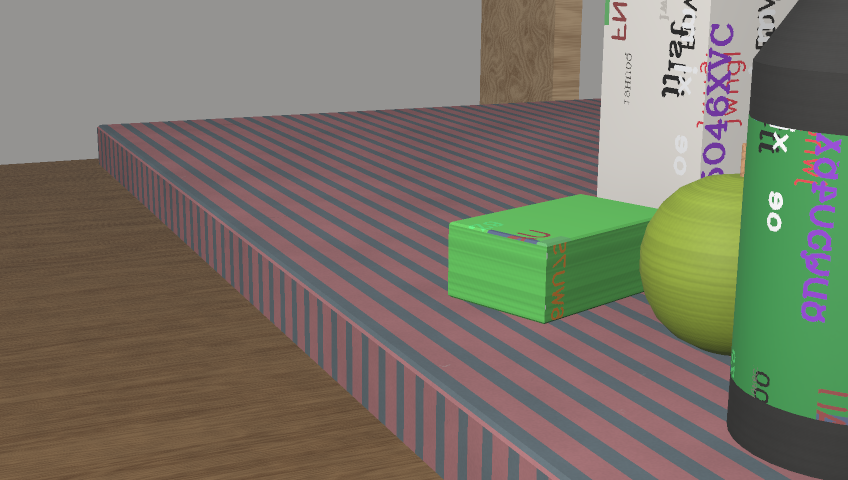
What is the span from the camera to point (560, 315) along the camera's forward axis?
0.415m

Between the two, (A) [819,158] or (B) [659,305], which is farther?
(B) [659,305]

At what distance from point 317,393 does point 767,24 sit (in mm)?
1828

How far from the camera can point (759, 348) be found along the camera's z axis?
0.986 ft

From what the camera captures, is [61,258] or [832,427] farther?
[61,258]

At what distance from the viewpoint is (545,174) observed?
0.677 meters

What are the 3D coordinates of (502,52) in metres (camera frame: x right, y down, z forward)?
(0.192, -0.457, 2.946)

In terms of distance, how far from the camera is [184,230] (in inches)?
24.84

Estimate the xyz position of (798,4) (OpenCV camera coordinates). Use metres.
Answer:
(0.091, -0.057, 0.294)

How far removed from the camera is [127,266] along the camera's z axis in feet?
10.079

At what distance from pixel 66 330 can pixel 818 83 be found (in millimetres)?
2452

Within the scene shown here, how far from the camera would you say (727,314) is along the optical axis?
35.6 cm

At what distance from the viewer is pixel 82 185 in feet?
13.384

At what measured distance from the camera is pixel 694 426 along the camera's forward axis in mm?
325

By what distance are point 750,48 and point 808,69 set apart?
0.611 ft

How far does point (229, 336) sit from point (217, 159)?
1859 millimetres

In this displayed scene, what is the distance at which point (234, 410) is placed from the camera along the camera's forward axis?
7.007ft

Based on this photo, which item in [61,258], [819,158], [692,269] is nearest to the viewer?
[819,158]

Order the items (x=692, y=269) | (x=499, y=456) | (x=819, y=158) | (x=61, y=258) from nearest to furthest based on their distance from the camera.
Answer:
(x=819, y=158)
(x=499, y=456)
(x=692, y=269)
(x=61, y=258)

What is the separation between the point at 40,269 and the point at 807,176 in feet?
9.685

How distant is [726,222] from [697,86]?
11.5cm

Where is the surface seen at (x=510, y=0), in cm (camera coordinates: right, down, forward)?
(20.7, -57.2, 288.6)

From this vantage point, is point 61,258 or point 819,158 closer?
point 819,158
